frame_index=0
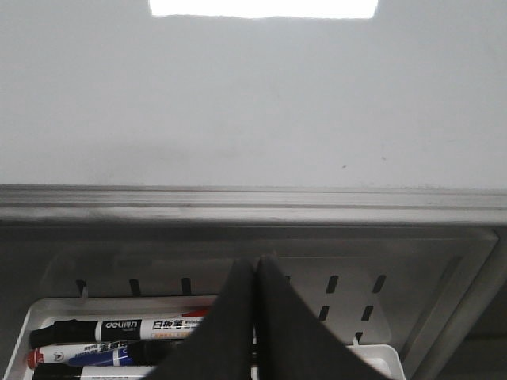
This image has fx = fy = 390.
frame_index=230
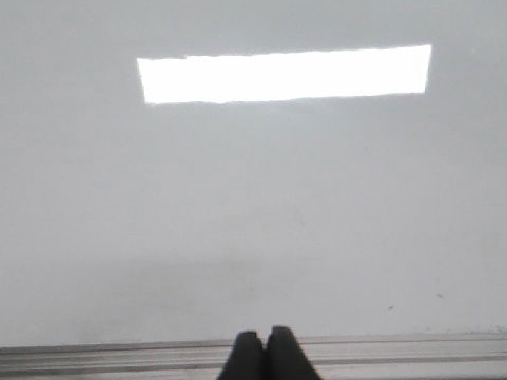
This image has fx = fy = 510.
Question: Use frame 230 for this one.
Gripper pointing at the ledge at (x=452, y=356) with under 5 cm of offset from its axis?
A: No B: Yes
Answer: A

